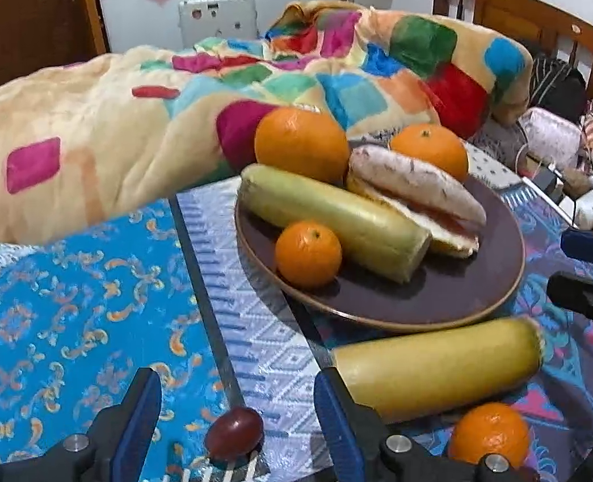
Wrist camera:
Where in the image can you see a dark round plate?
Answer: (453, 299)
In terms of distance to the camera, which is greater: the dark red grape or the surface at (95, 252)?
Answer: the surface at (95, 252)
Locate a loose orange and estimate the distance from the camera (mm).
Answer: (488, 432), 107 mm
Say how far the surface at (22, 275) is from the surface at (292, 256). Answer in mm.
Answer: approximately 200 mm
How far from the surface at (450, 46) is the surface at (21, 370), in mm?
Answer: approximately 802 mm
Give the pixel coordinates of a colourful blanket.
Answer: (135, 109)
